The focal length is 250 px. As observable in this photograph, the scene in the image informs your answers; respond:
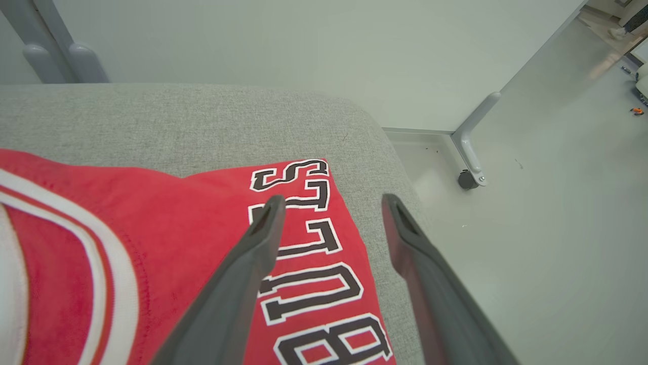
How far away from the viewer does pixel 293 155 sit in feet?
0.800

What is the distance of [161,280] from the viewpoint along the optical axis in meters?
0.133

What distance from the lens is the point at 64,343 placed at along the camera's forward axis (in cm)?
11.1

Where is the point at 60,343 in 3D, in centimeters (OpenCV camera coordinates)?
(-12.6, 7.7, 11.0)

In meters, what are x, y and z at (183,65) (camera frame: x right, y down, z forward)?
(-0.285, -0.237, 0.502)

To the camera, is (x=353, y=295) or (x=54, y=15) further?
(x=54, y=15)

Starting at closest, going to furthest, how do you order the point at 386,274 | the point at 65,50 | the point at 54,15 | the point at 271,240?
the point at 271,240 → the point at 386,274 → the point at 54,15 → the point at 65,50

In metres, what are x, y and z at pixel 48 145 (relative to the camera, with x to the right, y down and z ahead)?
(-0.212, -0.028, 0.182)

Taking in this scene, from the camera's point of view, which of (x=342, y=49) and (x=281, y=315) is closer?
(x=281, y=315)

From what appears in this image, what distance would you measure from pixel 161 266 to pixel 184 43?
1.596ft

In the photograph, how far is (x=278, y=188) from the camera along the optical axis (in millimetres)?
185

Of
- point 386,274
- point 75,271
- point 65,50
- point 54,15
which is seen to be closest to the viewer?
point 75,271

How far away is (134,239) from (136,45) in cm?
48.2

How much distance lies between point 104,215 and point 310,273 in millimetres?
123

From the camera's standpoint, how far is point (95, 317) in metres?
0.113

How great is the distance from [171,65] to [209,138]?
38.4 centimetres

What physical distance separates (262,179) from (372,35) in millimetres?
478

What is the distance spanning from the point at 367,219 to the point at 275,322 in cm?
12.0

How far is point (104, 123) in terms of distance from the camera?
0.209 m

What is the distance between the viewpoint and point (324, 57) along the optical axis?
0.563 m

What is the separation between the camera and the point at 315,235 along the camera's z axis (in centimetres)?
16.9

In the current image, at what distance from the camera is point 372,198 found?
0.242 m

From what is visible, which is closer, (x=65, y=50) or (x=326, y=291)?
(x=326, y=291)
